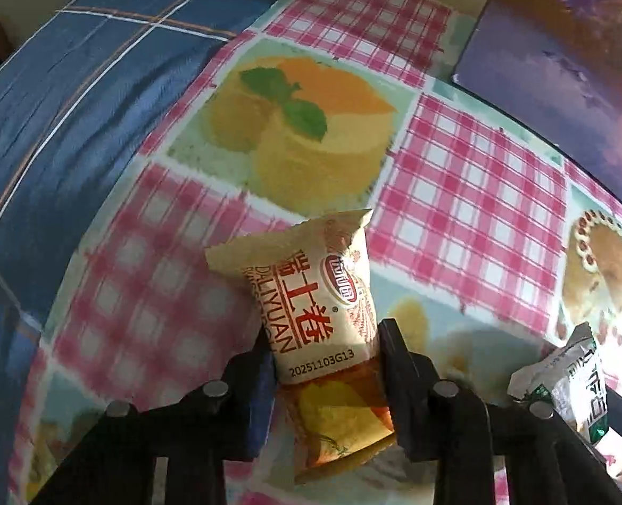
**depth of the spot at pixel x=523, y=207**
17.0 centimetres

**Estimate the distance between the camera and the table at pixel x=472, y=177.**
17.2 centimetres

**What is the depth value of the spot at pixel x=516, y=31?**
14.0 centimetres

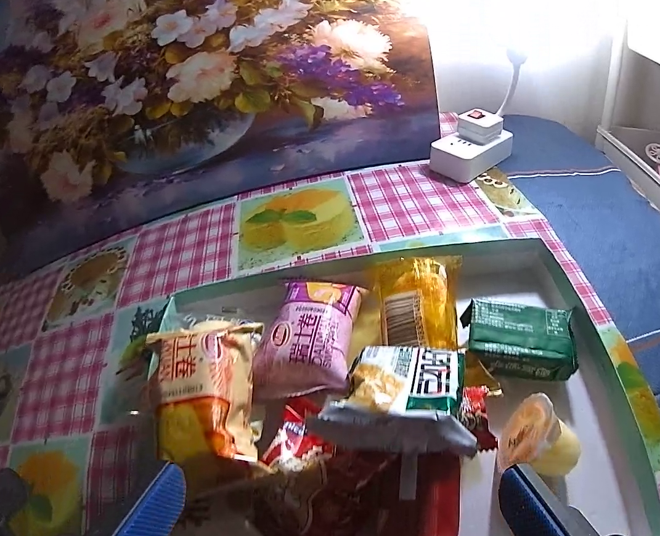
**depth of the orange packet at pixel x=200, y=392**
15.3 centimetres

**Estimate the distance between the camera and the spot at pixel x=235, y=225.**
38.1 centimetres

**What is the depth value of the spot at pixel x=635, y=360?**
20.6 centimetres

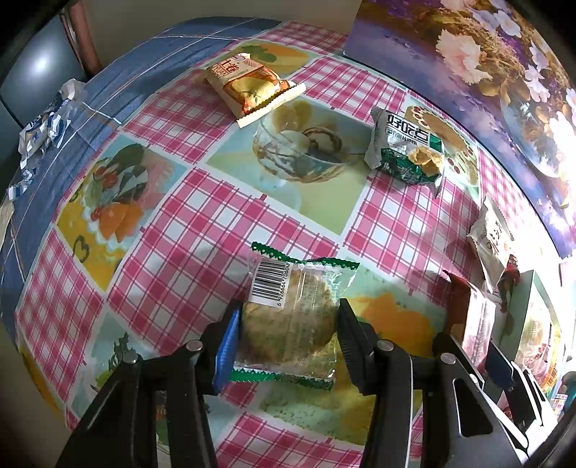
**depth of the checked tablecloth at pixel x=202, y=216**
14.1 centimetres

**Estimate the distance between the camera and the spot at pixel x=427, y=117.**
19.7 centimetres

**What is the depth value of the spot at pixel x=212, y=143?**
15.9 centimetres

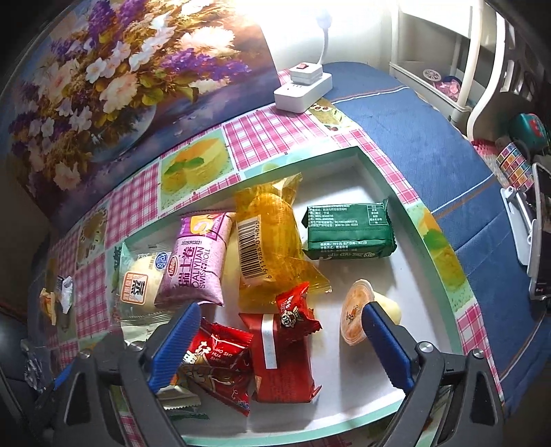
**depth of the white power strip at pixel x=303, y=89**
25.2 centimetres

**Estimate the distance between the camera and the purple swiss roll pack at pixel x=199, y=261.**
16.0 centimetres

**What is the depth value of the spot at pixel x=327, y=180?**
21.3 centimetres

